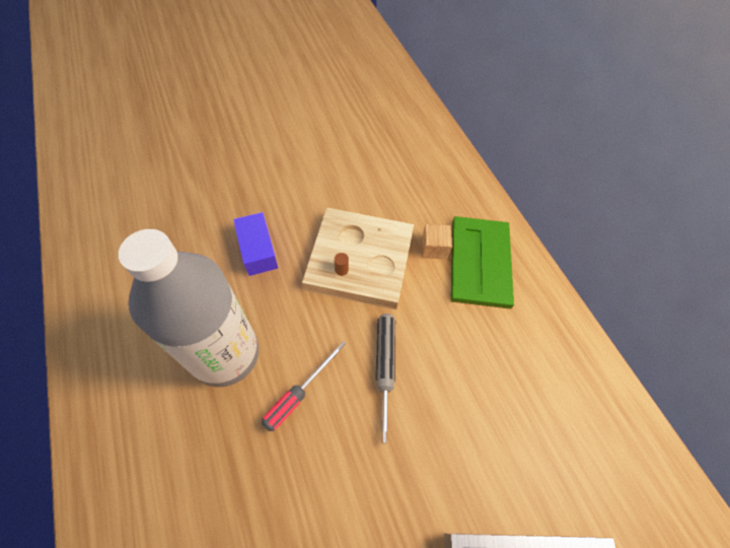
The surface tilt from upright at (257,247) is 90 degrees.
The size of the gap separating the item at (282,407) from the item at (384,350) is 1.2 inches.
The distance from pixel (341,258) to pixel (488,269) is 6.5 inches.
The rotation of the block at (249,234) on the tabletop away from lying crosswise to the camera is 71 degrees.
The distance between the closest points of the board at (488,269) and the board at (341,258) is 1.9 inches.
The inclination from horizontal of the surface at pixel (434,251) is 89 degrees.
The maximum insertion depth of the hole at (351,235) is 0.3 inches.
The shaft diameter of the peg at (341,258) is 0.6 inches.
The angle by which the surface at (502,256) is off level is 0 degrees.
